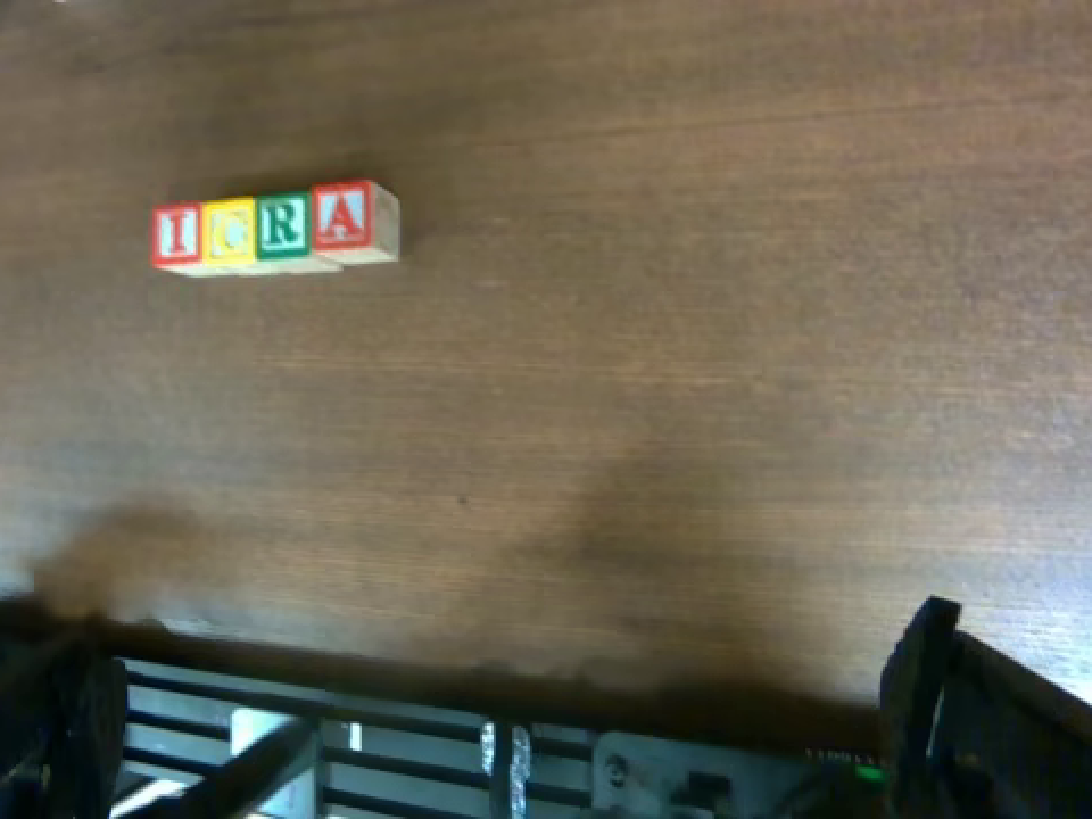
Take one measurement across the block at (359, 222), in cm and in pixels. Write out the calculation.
Real size ≈ 3.8 cm
Opposite edges: (315, 222), (399, 222)
Size in pixels = 399 − 315 = 84 px
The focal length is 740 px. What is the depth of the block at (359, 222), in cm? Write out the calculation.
Distance = focal length × real size / size in pixels = 740 × 3.8 / 84 = 33.5 cm
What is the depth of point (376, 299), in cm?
35.8
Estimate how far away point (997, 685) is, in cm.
7.0
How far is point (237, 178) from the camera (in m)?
0.38
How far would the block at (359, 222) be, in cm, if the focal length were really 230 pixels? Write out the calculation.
Distance = focal length × real size / size in pixels = 230 × 3.8 / 84 = 10.4 cm
